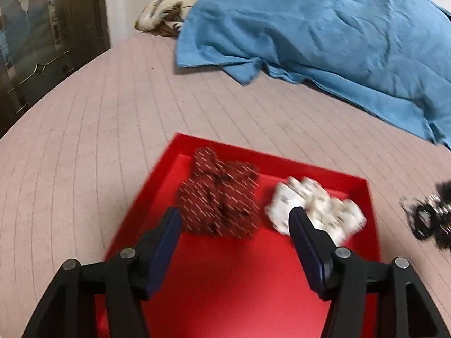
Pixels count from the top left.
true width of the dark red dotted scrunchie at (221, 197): 7.3 centimeters
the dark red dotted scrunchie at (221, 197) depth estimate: 19.2 centimeters
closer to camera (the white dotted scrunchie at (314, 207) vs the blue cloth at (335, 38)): the white dotted scrunchie
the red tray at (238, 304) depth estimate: 14.5 centimeters
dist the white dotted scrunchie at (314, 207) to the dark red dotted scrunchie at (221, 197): 9.1 centimeters
